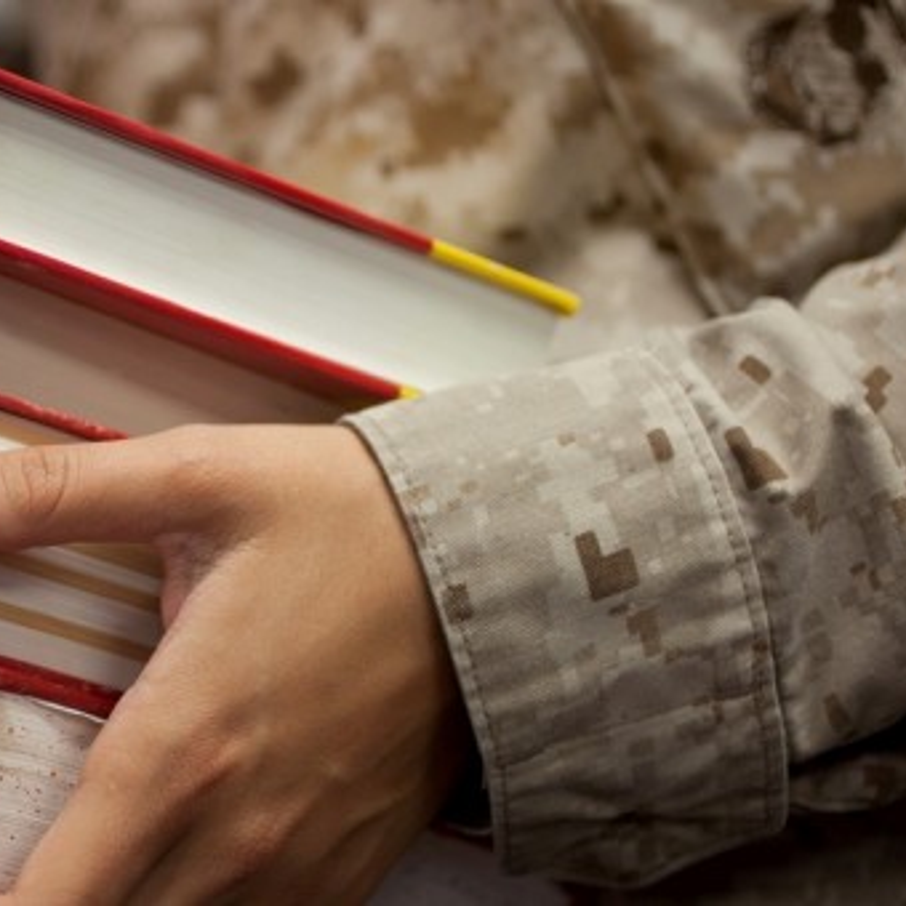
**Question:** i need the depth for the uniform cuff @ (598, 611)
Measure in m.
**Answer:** About 0.399 m.

